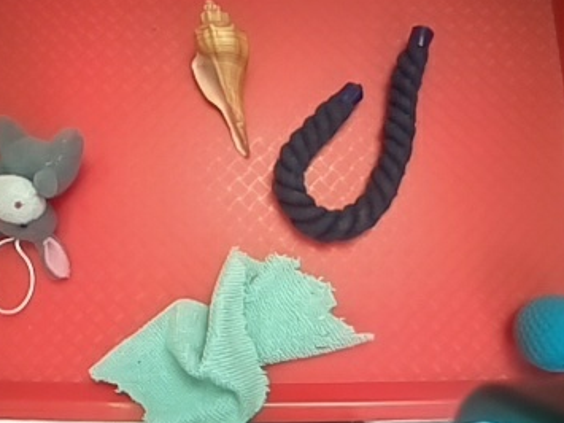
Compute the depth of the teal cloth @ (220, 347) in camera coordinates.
The depth is 10 in.
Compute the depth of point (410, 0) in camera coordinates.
The depth is 13 in.
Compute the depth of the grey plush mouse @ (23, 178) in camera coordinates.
The depth is 11 in.
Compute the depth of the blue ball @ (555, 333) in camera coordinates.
The depth is 11 in.
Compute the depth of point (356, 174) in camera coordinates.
The depth is 12 in.
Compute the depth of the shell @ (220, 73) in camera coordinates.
The depth is 12 in.
